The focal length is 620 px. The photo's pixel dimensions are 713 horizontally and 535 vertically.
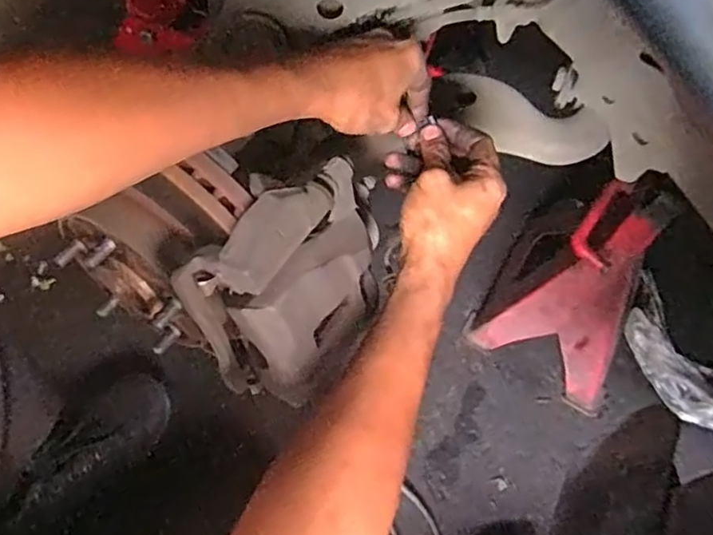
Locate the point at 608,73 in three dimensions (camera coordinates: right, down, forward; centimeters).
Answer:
(23.0, -18.0, 56.2)

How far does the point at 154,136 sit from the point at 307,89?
0.348ft

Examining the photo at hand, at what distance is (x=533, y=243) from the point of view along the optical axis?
3.057 feet

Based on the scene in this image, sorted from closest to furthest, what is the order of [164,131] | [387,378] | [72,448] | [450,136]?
[164,131] < [387,378] < [450,136] < [72,448]

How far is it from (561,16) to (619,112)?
0.107 metres

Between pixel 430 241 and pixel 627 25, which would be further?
pixel 627 25

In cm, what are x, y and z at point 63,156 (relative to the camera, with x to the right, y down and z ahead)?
(-13.9, -5.3, 28.3)

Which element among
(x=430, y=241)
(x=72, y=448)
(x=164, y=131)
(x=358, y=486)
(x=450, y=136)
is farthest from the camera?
(x=72, y=448)

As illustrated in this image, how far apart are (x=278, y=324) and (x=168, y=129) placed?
0.493 ft

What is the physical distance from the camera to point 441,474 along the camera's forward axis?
2.698 ft

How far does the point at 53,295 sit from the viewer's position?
0.869m

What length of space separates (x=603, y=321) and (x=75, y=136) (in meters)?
0.702

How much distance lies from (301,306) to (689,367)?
71.7 cm

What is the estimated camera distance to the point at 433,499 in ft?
2.637

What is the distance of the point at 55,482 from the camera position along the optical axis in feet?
2.223

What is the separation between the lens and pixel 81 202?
308mm

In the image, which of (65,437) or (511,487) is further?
(511,487)

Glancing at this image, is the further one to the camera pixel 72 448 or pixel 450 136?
pixel 72 448

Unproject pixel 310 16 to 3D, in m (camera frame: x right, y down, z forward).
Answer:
(-0.036, -0.195, 0.462)

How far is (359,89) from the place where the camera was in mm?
406

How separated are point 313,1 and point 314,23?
0.68 inches

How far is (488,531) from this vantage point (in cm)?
80.3

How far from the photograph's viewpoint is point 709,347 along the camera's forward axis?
954 mm
